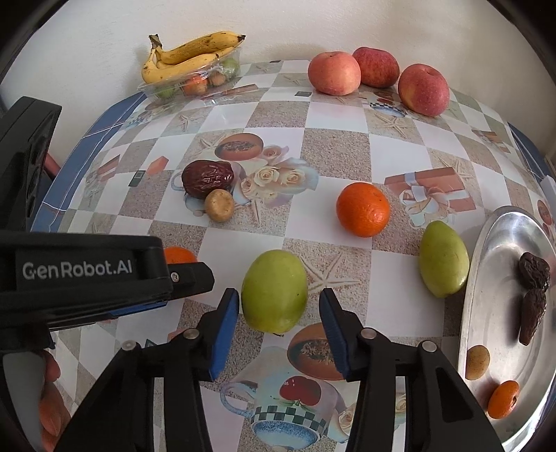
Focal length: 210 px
In reality, the brown round fruit @ (219, 205) is 23mm wide.
The distance of the green fruit @ (275, 290) from the brown round fruit @ (219, 205) is about 82mm.
Between the large dark date @ (207, 178) and the plastic tray @ (172, 87), the more distant from the lens is the plastic tray.
When the brown round fruit @ (219, 205) and the green fruit @ (275, 290) are compared by camera distance, the farther is the brown round fruit.
